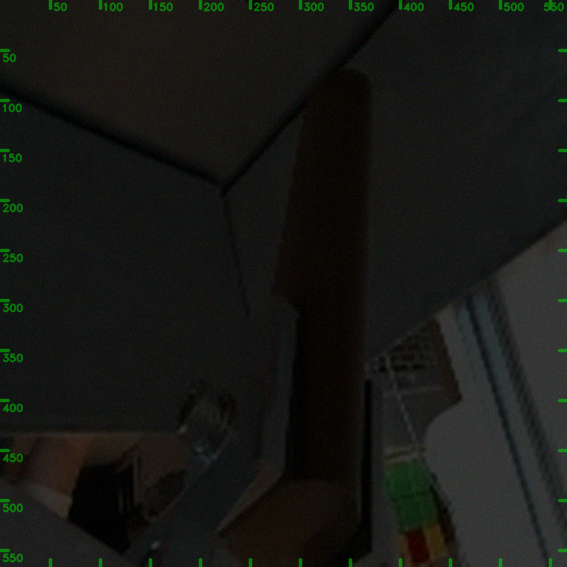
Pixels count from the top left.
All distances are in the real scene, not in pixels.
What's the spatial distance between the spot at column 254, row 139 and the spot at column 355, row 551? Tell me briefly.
Roughly 45.9 cm.
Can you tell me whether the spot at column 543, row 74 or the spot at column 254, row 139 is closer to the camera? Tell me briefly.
It's the spot at column 543, row 74.
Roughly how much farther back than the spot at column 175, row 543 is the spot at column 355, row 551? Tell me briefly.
Something like 2.1 cm.
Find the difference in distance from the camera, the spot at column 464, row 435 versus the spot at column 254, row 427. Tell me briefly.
Just about 50.8 cm.
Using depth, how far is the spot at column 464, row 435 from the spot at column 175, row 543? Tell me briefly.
Estimated: 56.8 cm.
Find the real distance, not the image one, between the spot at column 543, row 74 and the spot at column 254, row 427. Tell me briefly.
Somewhere around 42.0 cm.
